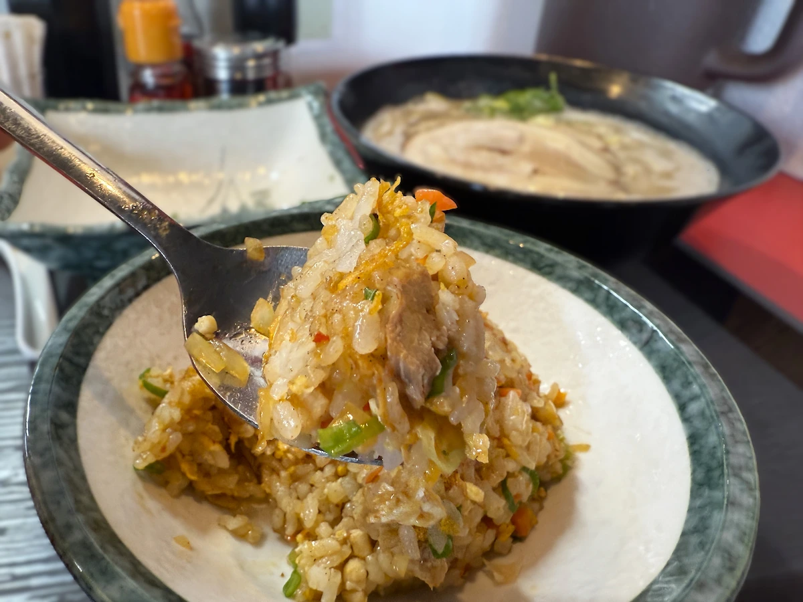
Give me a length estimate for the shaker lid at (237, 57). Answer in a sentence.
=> The longest side of the shaker lid at (237, 57) is approximately 4.9 centimeters.
